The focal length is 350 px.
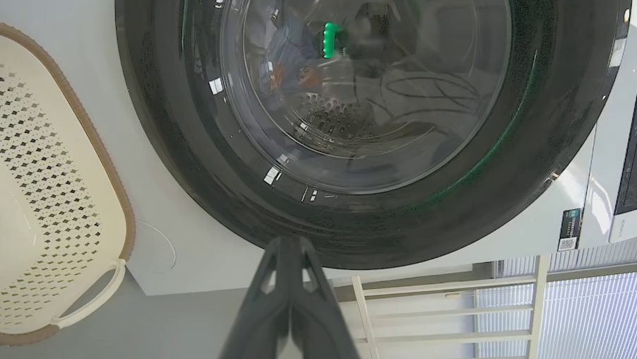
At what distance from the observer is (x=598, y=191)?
379 mm

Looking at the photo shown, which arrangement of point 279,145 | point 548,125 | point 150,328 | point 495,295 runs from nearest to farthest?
1. point 548,125
2. point 279,145
3. point 150,328
4. point 495,295

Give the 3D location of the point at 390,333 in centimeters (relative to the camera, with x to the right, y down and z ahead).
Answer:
(33.6, 73.2, 161.6)

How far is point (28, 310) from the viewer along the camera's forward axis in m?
0.315

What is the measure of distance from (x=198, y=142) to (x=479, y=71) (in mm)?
291

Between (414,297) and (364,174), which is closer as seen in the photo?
(364,174)

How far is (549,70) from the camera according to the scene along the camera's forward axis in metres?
0.301

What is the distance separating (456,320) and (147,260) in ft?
4.682

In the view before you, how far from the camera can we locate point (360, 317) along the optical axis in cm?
158.7

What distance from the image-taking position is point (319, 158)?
41.0cm

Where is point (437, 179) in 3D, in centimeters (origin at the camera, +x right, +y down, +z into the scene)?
(12.7, 0.1, 37.5)

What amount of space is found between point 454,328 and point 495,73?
59.01 inches

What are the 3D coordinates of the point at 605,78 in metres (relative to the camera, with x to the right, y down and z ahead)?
(0.232, -0.082, 0.283)

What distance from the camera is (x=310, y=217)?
0.396m

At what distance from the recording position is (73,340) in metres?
0.425

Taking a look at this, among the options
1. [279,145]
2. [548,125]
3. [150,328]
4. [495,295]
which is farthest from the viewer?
[495,295]

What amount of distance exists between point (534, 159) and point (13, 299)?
55.4cm

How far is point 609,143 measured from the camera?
352 millimetres

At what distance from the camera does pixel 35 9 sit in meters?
0.340

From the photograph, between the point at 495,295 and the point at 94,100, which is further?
the point at 495,295

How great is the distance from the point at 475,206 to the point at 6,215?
0.542 meters

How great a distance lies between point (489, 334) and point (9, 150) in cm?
170.9

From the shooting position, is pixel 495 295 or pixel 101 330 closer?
pixel 101 330
